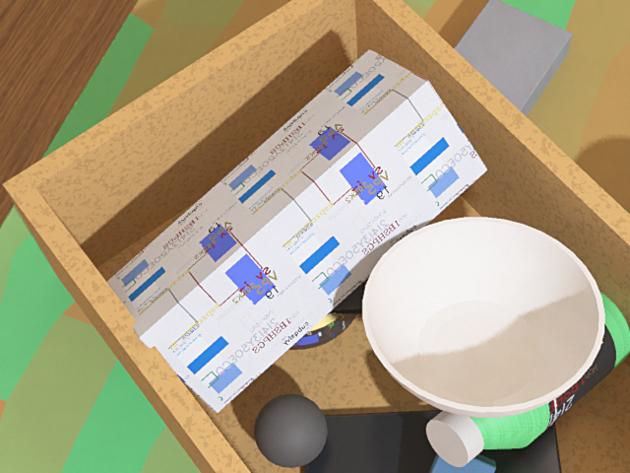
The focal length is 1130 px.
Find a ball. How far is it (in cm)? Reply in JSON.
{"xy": [290, 431], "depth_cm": 64.0}
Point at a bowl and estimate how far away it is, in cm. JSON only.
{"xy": [483, 316], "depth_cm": 63.4}
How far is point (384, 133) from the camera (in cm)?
60.2
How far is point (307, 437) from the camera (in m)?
0.64
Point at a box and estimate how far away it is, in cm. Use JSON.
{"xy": [296, 227], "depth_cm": 60.2}
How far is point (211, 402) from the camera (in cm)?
62.2
